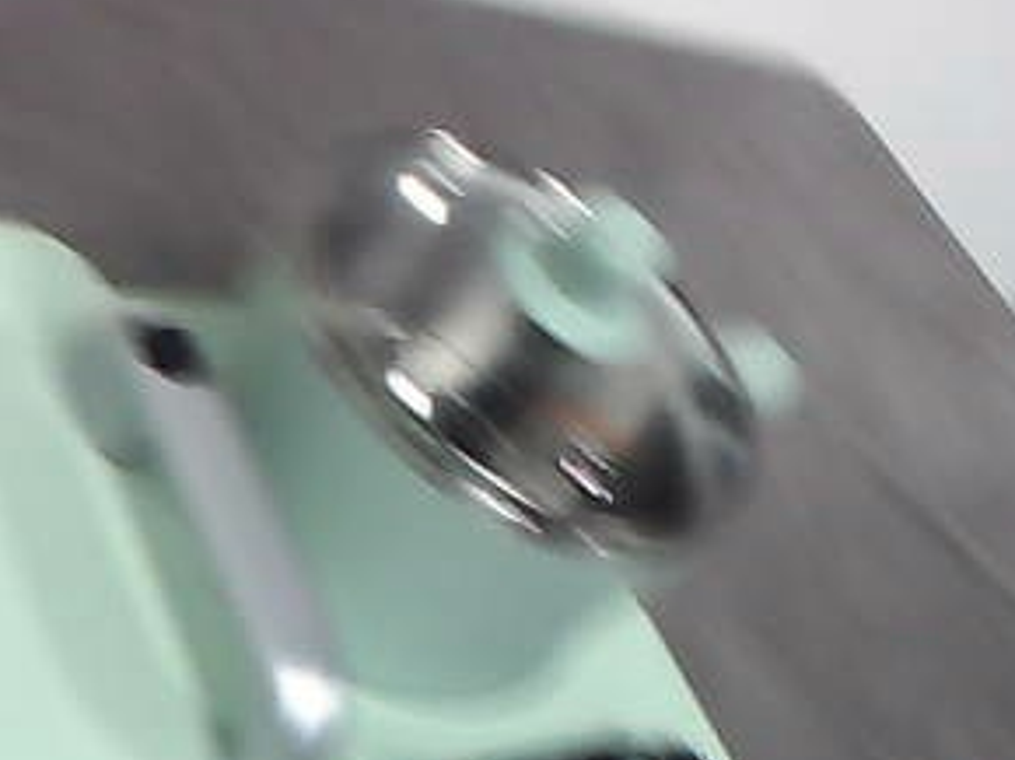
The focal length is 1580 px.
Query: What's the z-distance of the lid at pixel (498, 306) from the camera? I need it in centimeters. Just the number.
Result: 44.7
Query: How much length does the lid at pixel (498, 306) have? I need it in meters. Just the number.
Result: 0.151
